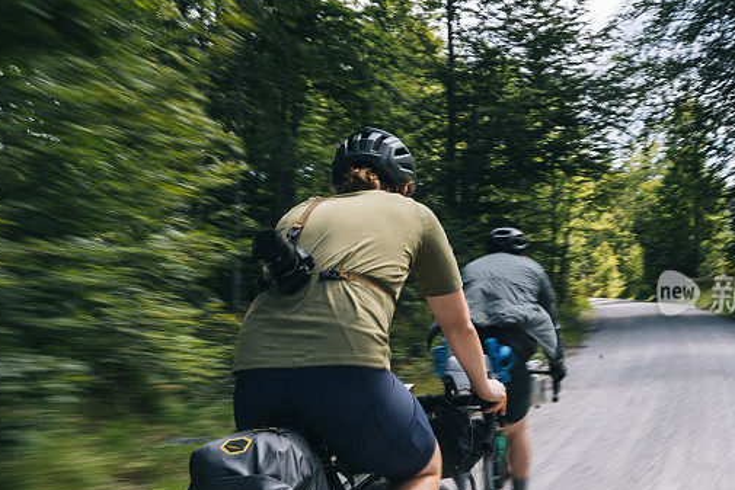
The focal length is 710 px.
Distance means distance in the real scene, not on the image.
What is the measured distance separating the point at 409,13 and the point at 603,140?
6.17 m

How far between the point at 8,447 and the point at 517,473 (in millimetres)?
2973

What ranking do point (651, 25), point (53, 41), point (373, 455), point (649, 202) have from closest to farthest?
point (373, 455) < point (53, 41) < point (651, 25) < point (649, 202)

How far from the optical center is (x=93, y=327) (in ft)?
15.0

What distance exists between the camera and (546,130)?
719 inches

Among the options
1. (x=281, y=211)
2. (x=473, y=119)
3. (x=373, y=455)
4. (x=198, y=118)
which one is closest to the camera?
(x=373, y=455)

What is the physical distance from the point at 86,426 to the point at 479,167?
14.2 m

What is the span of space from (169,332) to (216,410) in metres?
2.04

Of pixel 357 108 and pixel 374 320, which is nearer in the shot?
pixel 374 320

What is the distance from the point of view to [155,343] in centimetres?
530

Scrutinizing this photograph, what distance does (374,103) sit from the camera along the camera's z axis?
1543cm

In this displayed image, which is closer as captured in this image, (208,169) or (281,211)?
(208,169)

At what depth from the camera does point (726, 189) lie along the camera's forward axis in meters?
22.9

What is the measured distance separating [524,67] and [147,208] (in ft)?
49.8

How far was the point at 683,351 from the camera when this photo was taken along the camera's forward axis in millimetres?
13963

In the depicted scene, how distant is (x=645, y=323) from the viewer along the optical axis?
853 inches

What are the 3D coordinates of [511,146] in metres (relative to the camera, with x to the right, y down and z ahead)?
(3.67, -2.50, 18.07)

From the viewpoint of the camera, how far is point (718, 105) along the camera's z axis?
2288 centimetres

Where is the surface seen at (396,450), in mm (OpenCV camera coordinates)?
(82, 578, 1959)

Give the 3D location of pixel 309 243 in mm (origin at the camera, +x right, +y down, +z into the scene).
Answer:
(-163, -2, 2011)

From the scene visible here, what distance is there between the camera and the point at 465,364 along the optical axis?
92.9 inches

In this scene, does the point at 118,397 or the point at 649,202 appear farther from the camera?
the point at 649,202

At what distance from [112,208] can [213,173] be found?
1047mm
